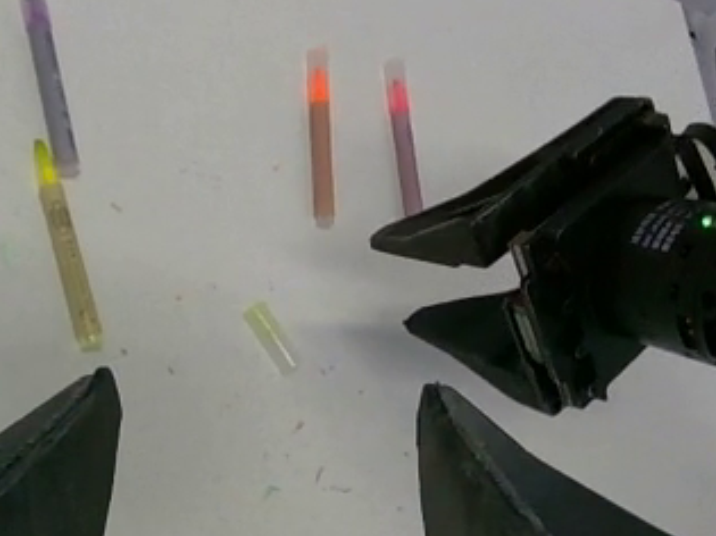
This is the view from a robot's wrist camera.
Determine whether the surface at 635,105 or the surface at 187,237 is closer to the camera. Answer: The surface at 635,105.
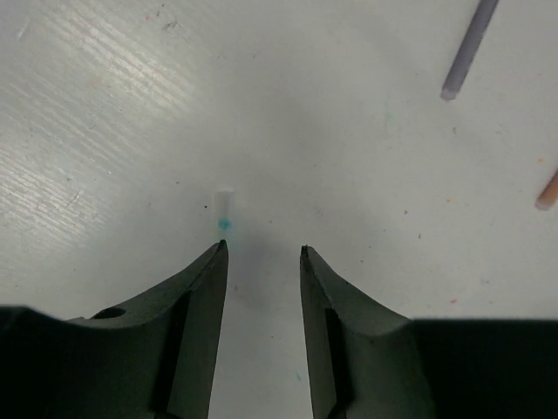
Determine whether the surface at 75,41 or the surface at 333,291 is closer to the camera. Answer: The surface at 333,291.
